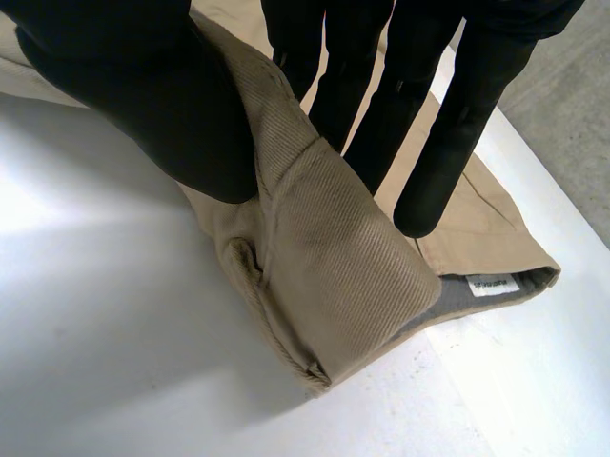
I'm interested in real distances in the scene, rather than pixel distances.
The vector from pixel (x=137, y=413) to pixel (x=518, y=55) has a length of 16.1 cm.
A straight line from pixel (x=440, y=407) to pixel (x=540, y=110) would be 61.8 cm long.
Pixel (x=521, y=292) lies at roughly 31.5 cm from the camera.
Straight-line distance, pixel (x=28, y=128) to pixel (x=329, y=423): 18.0 cm.
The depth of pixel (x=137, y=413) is 12.6 cm.
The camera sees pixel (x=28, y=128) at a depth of 15.6 cm.
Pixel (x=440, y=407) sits 20.4 cm from the camera.
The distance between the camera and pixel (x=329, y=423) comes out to 16.2 cm.
